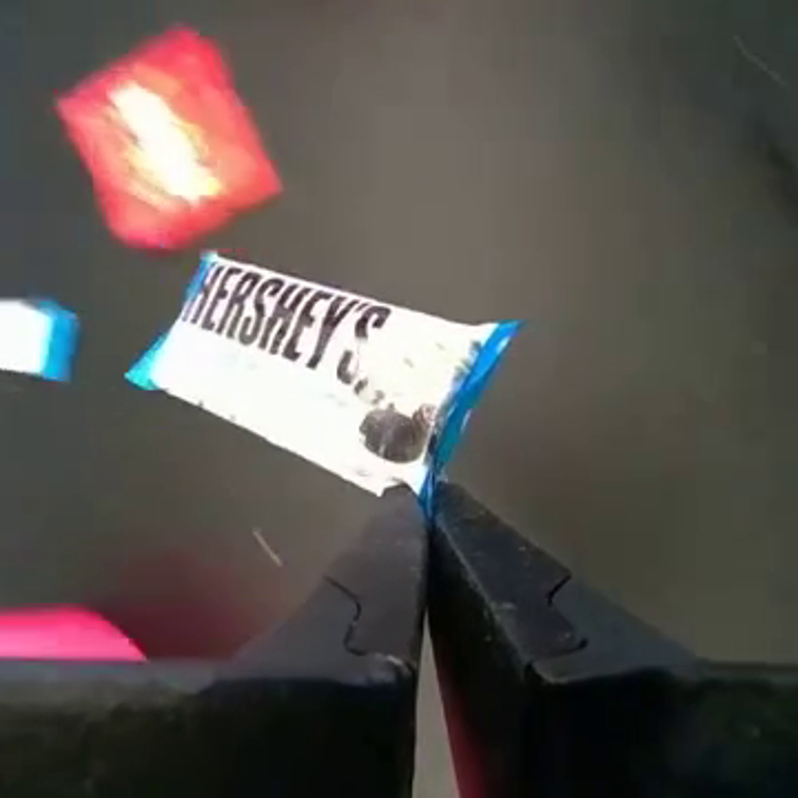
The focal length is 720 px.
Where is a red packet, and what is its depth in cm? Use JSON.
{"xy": [160, 131], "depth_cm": 34.5}
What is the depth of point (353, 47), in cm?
32.3
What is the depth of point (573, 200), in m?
0.29
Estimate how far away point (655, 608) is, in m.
0.27
